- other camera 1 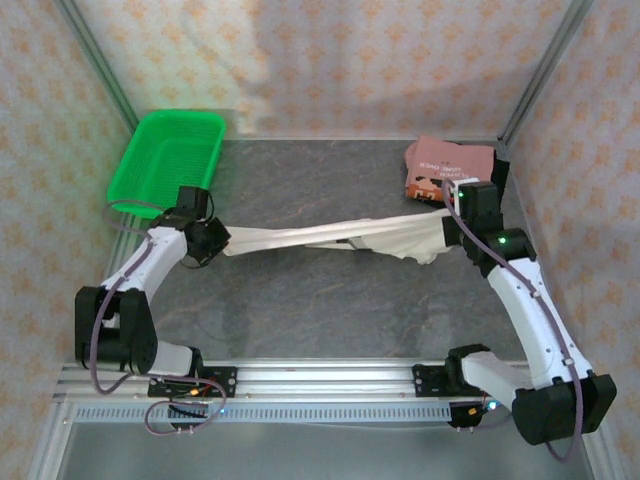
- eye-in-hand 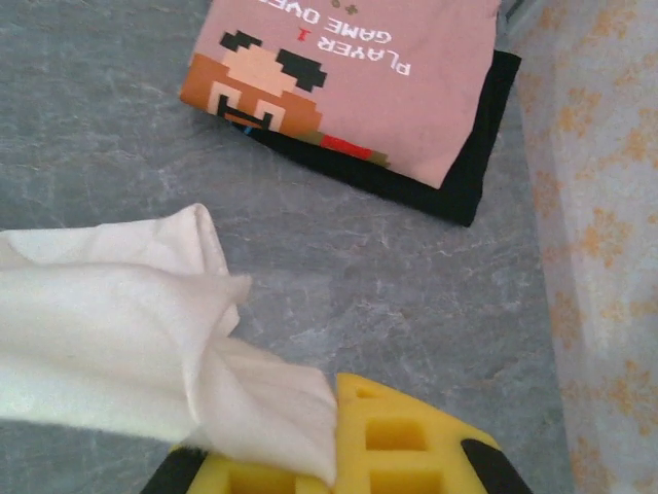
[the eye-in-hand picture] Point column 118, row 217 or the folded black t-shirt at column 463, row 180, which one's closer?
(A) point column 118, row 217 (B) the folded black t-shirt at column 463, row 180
A
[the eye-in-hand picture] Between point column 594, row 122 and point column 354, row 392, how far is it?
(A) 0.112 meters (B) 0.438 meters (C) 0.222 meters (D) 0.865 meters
B
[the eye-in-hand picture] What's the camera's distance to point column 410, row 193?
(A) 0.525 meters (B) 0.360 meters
B
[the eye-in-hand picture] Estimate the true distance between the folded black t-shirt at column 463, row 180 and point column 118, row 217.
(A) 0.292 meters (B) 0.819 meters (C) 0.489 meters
A
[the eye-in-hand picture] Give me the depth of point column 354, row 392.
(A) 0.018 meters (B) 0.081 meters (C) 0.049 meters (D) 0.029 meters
B
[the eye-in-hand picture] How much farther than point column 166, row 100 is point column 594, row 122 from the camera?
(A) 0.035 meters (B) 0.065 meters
B
